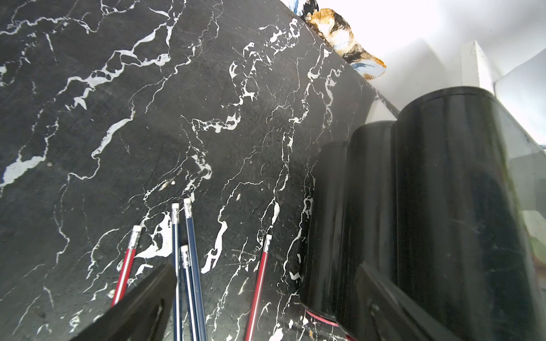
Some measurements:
In tool terms, how much left/right and up/down until the tool tip points at the blue pencil at x=196, y=281? I need it in cm. No need to be exact.
The move is 7 cm to the left and 9 cm down.

How far forward of the tool tip is the blue pencil at x=196, y=281, along the tool axis? I need it in cm. No need to be exact.
Roughly 6 cm ahead of the tips.

